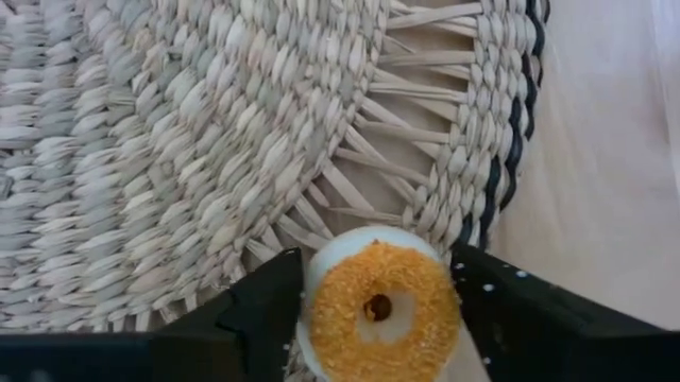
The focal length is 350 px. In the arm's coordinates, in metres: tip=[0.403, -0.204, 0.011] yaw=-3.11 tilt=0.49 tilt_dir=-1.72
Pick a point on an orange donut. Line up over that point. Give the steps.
Orange donut: at (379, 308)
Where the gripper would land: (374, 255)
Gap right in the image ≈ 0.000 m
Gap up in the image ≈ -0.015 m
Image right, in the arm's axes = (cos(yaw), sin(yaw)) = (cos(-3.11), sin(-3.11)) = (-1.000, -0.032)
Image up, in the arm's axes = (-sin(yaw), cos(yaw)) = (0.032, -1.000)
Move = gap right × image right + gap up × image up = 0.000 × (-1.000, -0.032) + (-0.015) × (0.032, -1.000) = (0.000, 0.015) m
New position = tip + move = (0.403, -0.204) + (0.000, 0.015) = (0.403, -0.189) m
Length of the move = √(0.000² + 0.015²) = 0.015 m
Lined up to begin with (within 0.02 m)? 0.015 < 0.02, so yes
